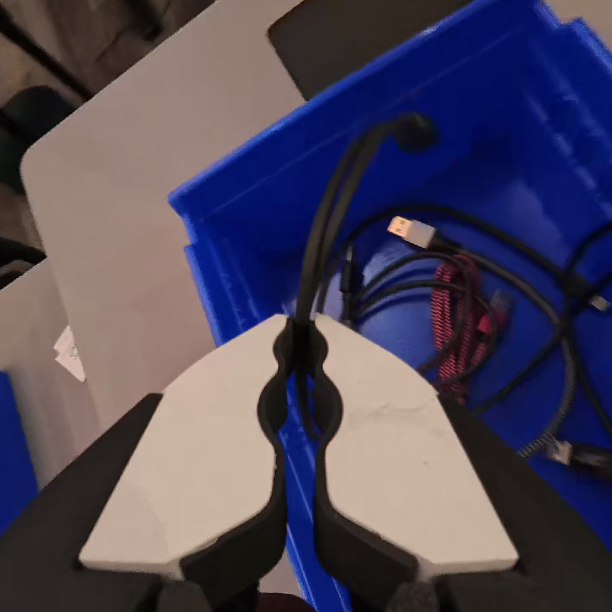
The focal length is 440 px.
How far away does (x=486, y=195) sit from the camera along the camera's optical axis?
0.306 metres

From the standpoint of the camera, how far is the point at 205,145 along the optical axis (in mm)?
395

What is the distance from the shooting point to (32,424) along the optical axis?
514 millimetres

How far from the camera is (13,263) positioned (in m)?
0.870

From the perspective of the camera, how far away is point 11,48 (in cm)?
186.4

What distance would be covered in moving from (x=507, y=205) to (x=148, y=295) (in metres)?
0.277

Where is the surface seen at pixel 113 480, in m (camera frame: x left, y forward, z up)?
(0.033, 0.071, -0.030)

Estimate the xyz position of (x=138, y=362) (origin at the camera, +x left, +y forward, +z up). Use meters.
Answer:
(0.137, 0.355, -0.049)

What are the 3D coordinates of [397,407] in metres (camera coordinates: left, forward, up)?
(-0.018, 0.089, -0.022)

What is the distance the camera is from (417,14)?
365 millimetres

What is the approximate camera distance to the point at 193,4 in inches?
62.96

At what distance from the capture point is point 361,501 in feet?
0.224

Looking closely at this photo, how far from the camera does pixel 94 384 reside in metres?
0.362
